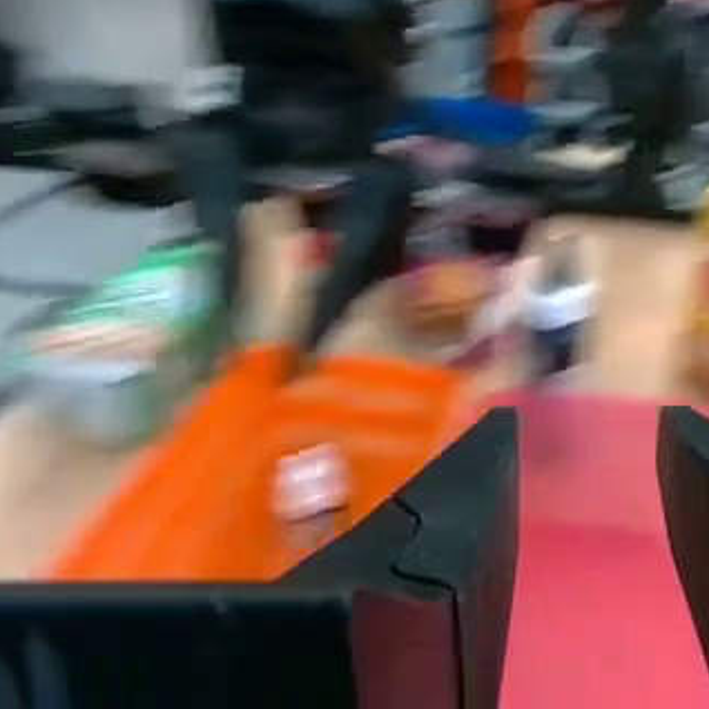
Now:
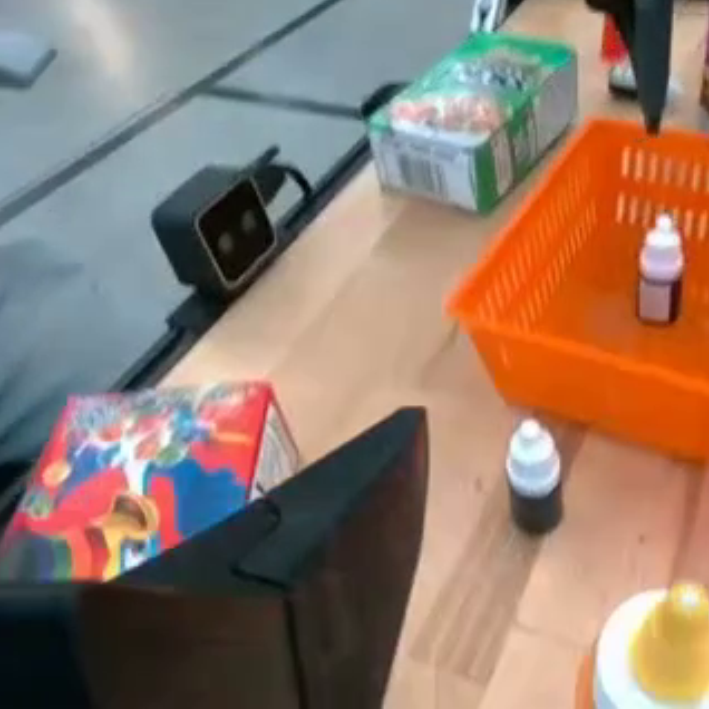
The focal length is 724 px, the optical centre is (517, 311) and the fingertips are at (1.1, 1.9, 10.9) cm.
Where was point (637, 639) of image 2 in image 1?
out of view
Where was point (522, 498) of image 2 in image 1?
out of view
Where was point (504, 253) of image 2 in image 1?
[129, 505]
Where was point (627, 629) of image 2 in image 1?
out of view
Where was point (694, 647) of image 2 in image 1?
out of view
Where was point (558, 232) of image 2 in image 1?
[210, 469]
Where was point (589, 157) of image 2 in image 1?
[244, 388]
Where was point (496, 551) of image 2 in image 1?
out of view
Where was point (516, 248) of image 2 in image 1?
[147, 497]
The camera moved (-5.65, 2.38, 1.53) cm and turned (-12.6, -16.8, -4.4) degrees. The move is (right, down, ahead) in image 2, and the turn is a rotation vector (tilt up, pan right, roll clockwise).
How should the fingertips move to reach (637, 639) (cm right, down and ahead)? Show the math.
Same point in image 1: out of view, so can't triangulate
Estimated depth: about 12.7 cm
Right of the camera = (x - centre x) * depth / focal length = (637 - 517) * 12.7 / 724 = 2.1 cm
Down from the camera = (y - centre y) * depth / focal length = (639 - 311) * 12.7 / 724 = 5.8 cm
From the fingertips = (right, down, depth) - fingertips = (2.1, 5.8, 12.7) - (1.1, 1.9, 10.9) = (1.0, 3.9, 1.8) cm
Would the fingertips close on that exact spot? no
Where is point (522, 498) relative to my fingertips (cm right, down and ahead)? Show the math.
Same point in image 1: out of view, so can't triangulate
Estimated depth: about 23.8 cm
Right of the camera = (x - centre x) * depth / focal length = (522 - 517) * 23.8 / 724 = 0.2 cm
Down from the camera = (y - centre y) * depth / focal length = (498 - 311) * 23.8 / 724 = 6.1 cm
From the fingertips = (right, down, depth) - fingertips = (0.2, 6.1, 23.8) - (1.1, 1.9, 10.9) = (-0.9, 4.2, 12.9) cm
Would the fingertips close on that exact spot? no
